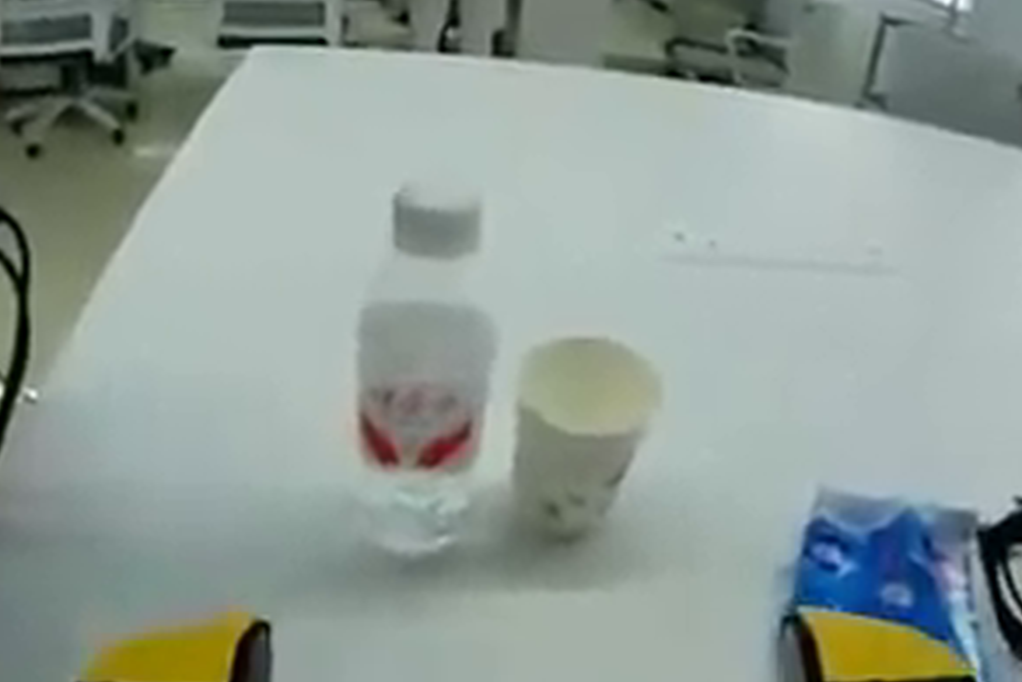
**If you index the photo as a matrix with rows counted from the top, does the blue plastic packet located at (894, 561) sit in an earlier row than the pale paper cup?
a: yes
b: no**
b

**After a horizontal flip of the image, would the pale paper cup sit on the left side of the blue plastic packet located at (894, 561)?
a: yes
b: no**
b

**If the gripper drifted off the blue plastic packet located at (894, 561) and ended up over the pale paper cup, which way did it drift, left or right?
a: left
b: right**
a

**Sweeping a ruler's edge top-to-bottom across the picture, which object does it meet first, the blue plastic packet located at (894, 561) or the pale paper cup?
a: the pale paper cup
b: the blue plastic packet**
a

